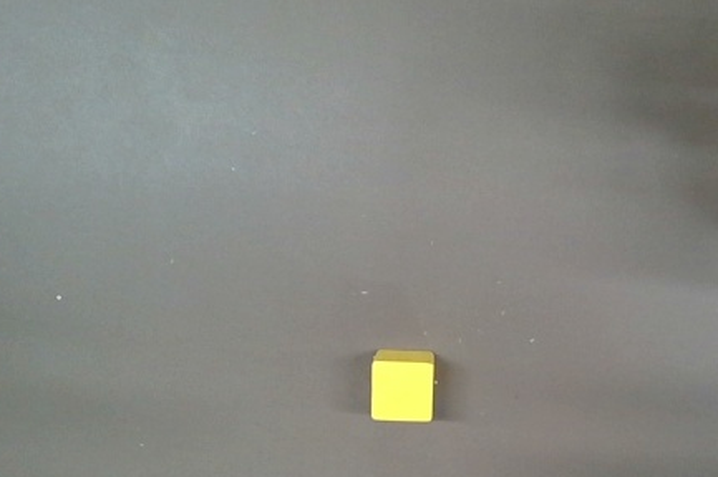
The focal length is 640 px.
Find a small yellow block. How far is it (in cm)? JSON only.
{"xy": [403, 373], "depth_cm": 51.7}
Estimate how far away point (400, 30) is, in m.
0.52
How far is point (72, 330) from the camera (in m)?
0.56
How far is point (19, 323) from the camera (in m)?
0.56
